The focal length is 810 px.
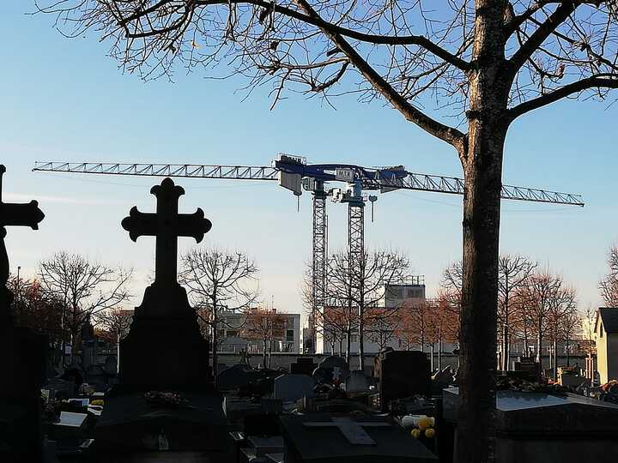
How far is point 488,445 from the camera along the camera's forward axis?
5461 mm

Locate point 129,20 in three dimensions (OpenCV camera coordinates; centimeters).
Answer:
(-153, -180, 687)

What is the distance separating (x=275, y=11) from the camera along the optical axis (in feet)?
21.3

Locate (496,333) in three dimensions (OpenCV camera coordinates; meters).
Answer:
(1.30, 0.71, 5.61)

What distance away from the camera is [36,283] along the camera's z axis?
5612 centimetres

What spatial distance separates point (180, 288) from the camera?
8.91 m

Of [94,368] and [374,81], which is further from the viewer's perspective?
[94,368]

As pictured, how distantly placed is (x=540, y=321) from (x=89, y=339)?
23.9 m

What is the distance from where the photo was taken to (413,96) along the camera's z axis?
7.71m

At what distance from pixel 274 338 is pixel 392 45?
71.6m

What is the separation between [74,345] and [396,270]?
17684 millimetres

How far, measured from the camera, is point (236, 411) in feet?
45.5

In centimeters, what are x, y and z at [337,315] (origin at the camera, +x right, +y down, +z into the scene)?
(174, 505, 4872)

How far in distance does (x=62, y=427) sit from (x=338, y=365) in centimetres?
2143

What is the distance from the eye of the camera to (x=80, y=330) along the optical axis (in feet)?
142

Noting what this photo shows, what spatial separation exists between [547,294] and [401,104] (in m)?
45.9

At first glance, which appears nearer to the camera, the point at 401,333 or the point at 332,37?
the point at 332,37

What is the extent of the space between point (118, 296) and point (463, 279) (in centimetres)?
4529

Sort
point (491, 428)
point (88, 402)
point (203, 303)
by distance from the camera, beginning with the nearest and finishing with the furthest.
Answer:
point (491, 428)
point (88, 402)
point (203, 303)

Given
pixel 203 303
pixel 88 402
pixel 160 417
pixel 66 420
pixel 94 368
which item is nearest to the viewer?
pixel 160 417

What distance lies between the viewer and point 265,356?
52.2 metres

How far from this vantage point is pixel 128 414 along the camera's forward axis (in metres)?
7.36

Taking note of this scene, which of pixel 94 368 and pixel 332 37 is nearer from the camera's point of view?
pixel 332 37
